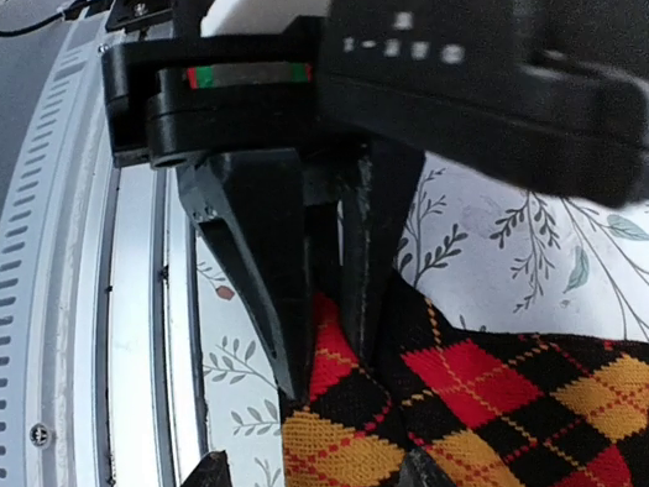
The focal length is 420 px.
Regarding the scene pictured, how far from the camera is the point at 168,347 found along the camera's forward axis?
0.164 m

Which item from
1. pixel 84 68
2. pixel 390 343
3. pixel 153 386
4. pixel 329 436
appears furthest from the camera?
pixel 84 68

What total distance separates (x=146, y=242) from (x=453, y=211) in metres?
0.145

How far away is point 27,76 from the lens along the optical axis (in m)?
0.279

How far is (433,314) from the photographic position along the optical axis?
0.461 ft

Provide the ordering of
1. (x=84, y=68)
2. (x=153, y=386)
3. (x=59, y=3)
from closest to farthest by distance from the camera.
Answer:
(x=153, y=386), (x=84, y=68), (x=59, y=3)

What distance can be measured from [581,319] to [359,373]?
108 mm

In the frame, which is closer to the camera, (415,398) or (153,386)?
(415,398)

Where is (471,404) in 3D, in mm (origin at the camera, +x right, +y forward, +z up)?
(50, 130, -54)

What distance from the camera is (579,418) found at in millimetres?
124

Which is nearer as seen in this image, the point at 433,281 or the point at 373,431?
the point at 373,431

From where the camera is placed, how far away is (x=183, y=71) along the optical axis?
0.271ft

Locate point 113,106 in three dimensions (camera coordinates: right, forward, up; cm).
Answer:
(-4.7, 8.2, 3.1)

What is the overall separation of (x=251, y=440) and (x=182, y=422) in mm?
29

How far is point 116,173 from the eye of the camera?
0.212m

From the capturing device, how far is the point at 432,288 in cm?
17.0

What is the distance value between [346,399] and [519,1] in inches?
4.34

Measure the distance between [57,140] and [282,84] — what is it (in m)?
0.217

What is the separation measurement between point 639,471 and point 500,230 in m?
0.120

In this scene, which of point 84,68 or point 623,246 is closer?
point 623,246

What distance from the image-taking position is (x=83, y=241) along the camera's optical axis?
0.191 meters

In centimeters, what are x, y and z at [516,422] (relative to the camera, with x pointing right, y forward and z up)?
(6.7, 12.7, -6.1)

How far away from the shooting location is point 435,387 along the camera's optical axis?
130 millimetres
